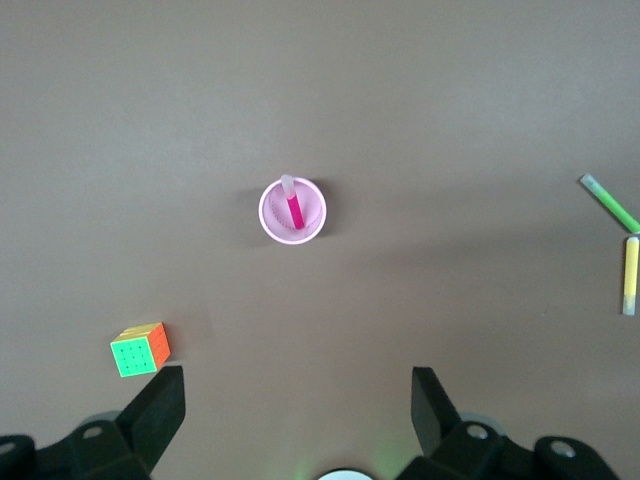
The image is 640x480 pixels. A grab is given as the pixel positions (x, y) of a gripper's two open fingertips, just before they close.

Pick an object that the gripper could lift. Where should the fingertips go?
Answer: [[126, 325], [157, 368]]

